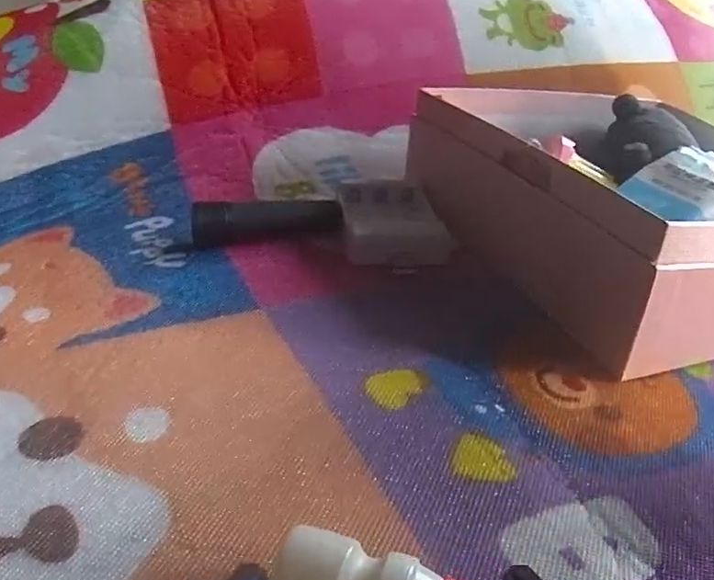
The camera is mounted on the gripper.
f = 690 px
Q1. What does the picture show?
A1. It shows an open pink box and a few small objects on a colourful cartoon-patterned mat.

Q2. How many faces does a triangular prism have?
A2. Five faces

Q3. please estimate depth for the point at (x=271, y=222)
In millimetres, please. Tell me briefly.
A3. 341 mm, roughly.

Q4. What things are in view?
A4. A pink box with items inside, a dark cylindrical object, a small translucent case, a white object at the bottom edge and a colourful patterned mat.

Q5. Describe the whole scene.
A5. An open pink box holding a few items, including something dark and rounded, sits on a brightly coloured mat printed with cartoon animals and hearts. Beside it lie a dark cylindrical object and a small translucent case. A glossy white object is partly visible at the bottom edge.

